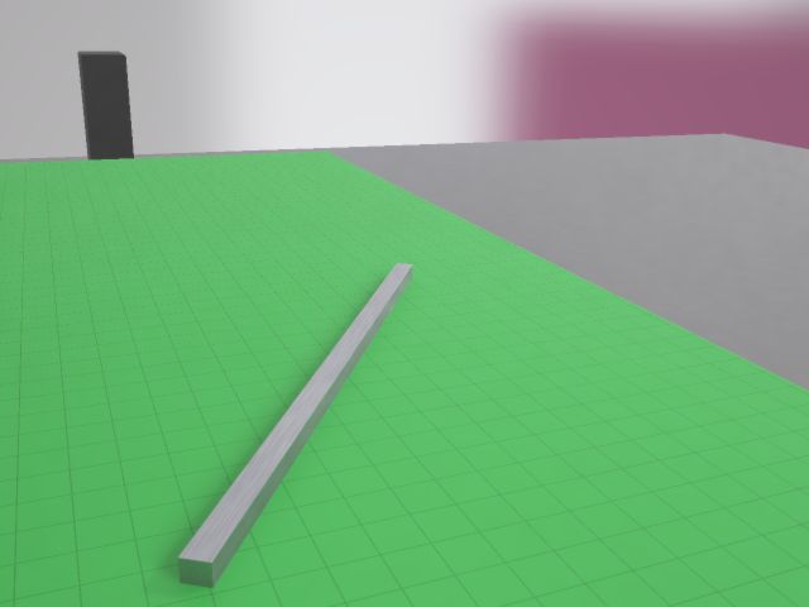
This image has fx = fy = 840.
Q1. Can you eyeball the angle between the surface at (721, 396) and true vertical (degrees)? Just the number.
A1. 90

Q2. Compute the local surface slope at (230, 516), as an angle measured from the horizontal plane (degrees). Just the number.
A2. 0

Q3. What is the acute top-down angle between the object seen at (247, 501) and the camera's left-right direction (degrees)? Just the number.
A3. 79

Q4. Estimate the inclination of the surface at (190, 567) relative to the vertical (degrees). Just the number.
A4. 0

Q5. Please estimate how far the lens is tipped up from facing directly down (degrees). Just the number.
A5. 71

